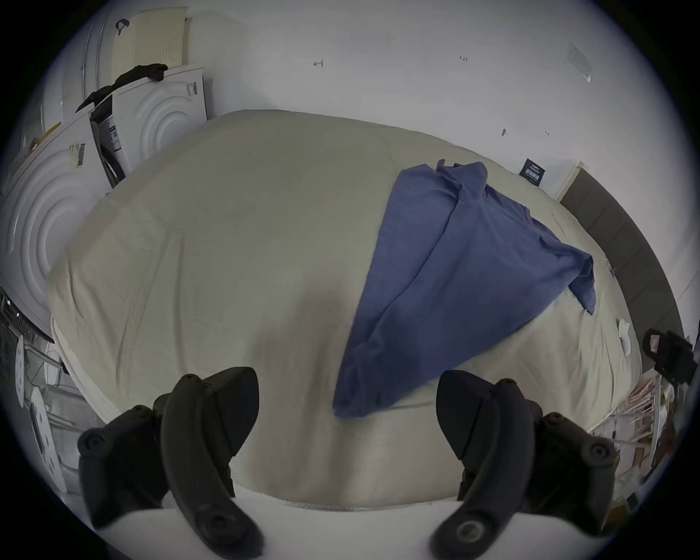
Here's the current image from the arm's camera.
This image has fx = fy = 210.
Point to the bed, then give the depth in inches.

(226,228), 9.7 inches

Under 10 inches from the camera, the spot at pixel (306,394)?

Yes.

